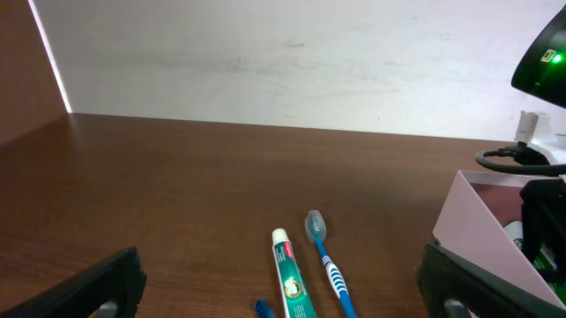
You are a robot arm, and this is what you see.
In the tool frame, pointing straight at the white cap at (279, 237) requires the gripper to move down.
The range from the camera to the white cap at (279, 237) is 31 cm.
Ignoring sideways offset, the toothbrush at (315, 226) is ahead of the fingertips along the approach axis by 19 cm.
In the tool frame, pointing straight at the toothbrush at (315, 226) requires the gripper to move down.
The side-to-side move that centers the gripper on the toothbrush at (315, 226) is 4 cm to the right.
